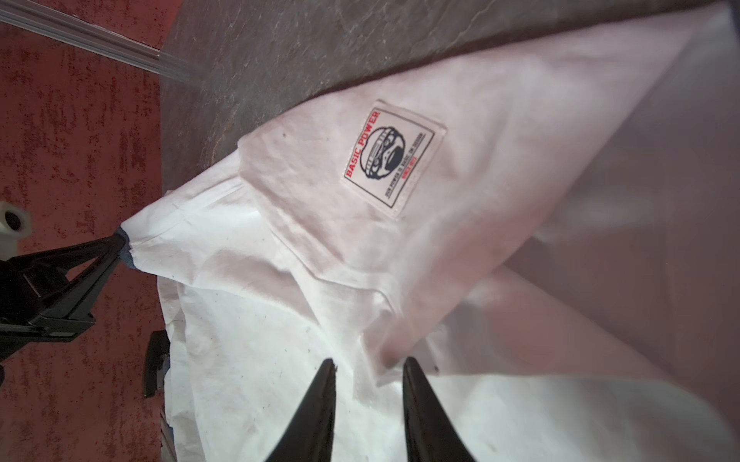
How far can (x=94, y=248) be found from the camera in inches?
10.59

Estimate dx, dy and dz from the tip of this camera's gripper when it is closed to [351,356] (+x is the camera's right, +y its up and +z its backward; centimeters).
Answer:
(-0.6, -1.1, -3.5)

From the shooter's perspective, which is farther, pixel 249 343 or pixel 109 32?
pixel 109 32

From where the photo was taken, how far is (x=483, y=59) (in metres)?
0.10

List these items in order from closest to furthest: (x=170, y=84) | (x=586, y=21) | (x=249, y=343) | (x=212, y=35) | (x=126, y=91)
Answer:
(x=586, y=21)
(x=249, y=343)
(x=212, y=35)
(x=170, y=84)
(x=126, y=91)

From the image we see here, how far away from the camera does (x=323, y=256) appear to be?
0.429 feet

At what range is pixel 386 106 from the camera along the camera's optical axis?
4.71 inches

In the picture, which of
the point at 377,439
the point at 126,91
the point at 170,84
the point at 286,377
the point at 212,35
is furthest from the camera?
the point at 126,91

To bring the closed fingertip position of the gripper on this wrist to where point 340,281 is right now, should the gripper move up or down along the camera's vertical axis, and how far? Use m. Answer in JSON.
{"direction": "up", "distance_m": 0.025}

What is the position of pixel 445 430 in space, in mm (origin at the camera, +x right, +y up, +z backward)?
(20, -48, -64)

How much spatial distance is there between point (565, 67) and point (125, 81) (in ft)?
2.60

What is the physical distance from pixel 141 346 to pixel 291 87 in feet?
2.10

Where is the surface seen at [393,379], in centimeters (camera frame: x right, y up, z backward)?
(1.2, -6.3, -11.3)

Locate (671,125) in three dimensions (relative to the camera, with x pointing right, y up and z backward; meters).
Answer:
(0.090, 0.028, -0.076)

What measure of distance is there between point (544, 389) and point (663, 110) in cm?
9.4

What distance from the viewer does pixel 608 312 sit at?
87mm

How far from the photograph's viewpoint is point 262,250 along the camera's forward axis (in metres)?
0.21

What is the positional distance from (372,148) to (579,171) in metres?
0.08

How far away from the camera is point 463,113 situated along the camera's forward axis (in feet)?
0.33

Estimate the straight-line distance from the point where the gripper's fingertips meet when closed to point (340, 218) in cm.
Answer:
6.5

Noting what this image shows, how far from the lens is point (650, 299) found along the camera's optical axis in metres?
0.08

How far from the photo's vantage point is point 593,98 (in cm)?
7.9

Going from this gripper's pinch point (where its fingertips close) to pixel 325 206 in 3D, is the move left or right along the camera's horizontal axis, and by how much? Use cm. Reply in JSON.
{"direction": "left", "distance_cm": 2.0}

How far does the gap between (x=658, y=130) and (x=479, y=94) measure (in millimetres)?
53

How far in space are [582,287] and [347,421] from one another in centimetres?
14.7

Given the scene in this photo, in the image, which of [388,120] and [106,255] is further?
[106,255]

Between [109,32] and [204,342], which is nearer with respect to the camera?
[204,342]
